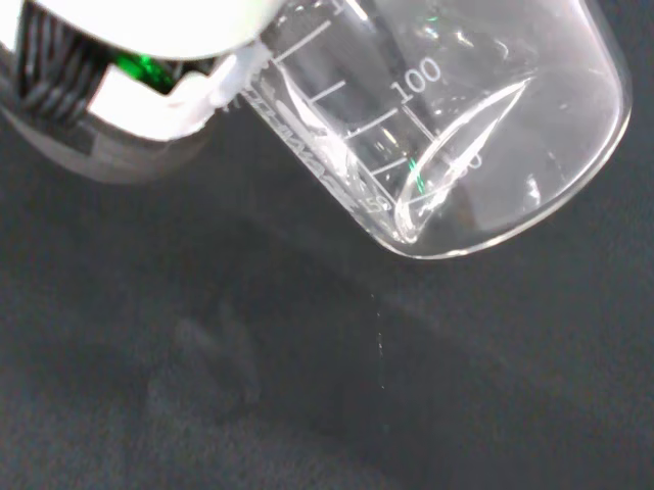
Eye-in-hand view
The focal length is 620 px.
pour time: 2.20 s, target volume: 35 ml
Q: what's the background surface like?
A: plain, dark and mostly empty
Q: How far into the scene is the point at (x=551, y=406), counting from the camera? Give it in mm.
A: About 259 mm.
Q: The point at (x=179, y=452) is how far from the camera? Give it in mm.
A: About 229 mm.
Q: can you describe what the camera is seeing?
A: a clear beaker with white markings is tilted at the top of the view, next to part of a white and black gripper with a green glow. there's a little clear liquid pooled near the bottom of the beaker. below it is a mostly empty dark surface with a few faint bright specks.
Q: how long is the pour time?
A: 2.20 s
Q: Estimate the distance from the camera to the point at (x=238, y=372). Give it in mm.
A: About 238 mm.
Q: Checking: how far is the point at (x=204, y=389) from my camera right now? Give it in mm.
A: About 235 mm.
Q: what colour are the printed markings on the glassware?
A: white
